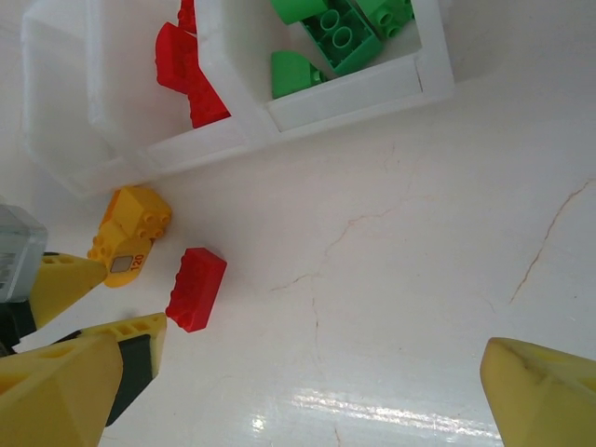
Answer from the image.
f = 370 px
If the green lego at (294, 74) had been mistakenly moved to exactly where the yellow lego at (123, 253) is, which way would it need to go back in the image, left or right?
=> right
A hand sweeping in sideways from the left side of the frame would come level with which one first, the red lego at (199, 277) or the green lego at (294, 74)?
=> the red lego
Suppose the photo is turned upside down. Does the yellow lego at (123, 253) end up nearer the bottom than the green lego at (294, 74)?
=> no
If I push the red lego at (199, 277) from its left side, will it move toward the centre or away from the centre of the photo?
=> toward the centre
